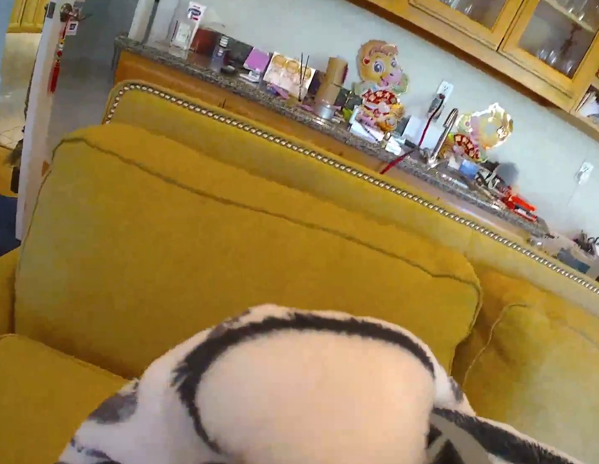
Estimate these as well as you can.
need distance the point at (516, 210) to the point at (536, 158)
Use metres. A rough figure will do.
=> 0.7 m.
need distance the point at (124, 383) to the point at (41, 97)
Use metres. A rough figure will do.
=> 1.4 m.
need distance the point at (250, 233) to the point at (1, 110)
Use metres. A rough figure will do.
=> 3.3 m.
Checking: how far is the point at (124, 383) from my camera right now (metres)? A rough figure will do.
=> 0.5 m.
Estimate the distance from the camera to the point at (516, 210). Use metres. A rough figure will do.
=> 1.5 m.
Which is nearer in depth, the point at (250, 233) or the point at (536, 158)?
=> The point at (250, 233).
